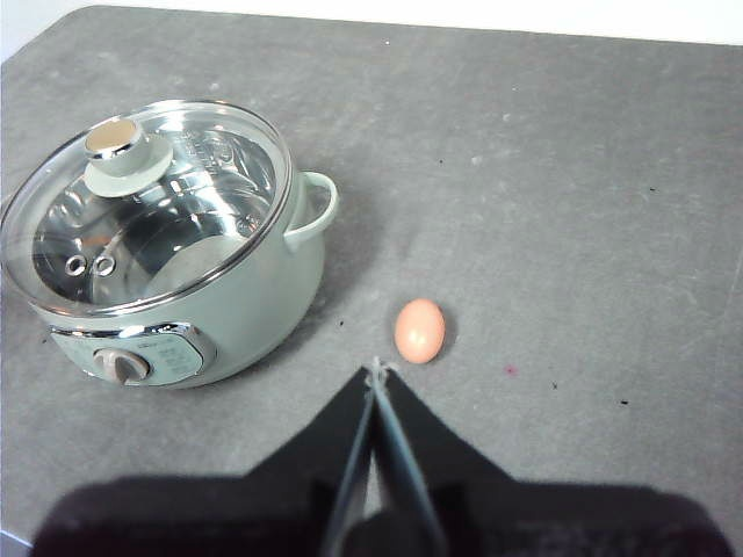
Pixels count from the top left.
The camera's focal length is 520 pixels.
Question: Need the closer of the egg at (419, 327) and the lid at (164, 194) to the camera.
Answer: the egg

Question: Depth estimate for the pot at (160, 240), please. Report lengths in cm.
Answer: 51.6 centimetres

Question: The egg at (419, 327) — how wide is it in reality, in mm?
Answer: 41 millimetres

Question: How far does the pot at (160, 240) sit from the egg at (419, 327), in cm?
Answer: 27.2 centimetres

